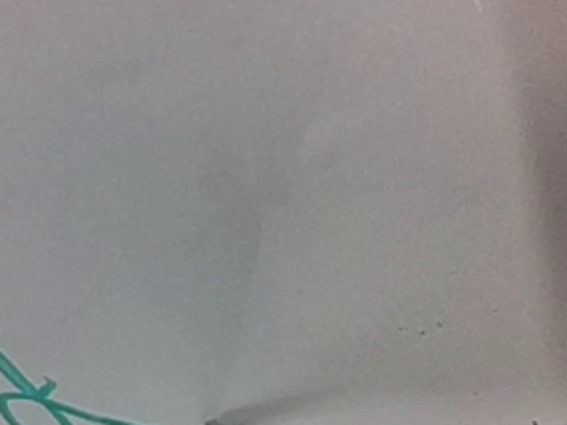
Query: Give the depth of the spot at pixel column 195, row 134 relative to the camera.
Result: 3.8 inches
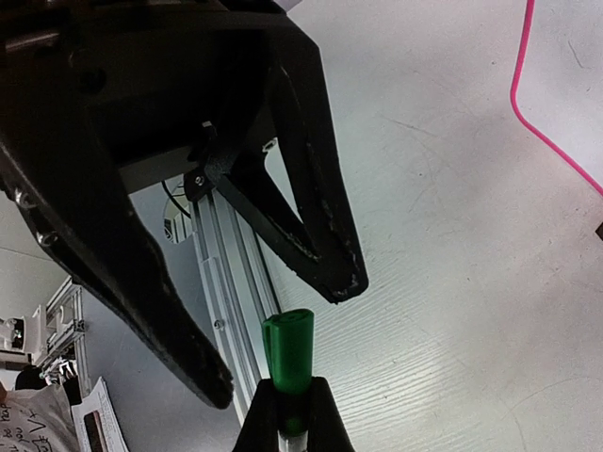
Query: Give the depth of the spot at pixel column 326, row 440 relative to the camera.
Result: 2.4 inches
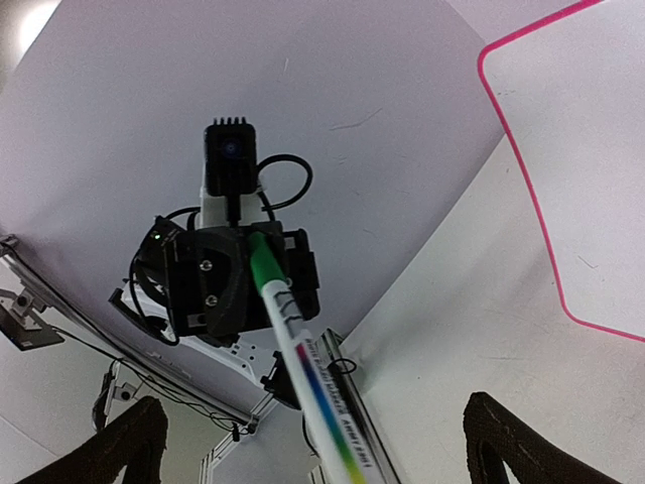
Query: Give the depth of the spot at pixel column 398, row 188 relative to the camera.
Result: 28.3 inches
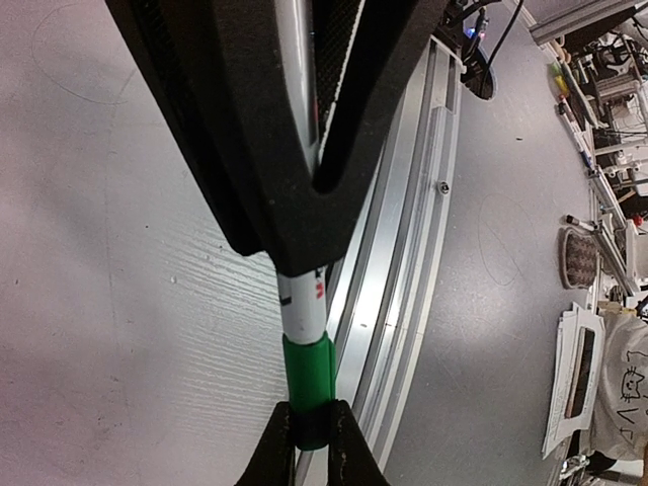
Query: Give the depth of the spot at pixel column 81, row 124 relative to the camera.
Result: 6.4 inches
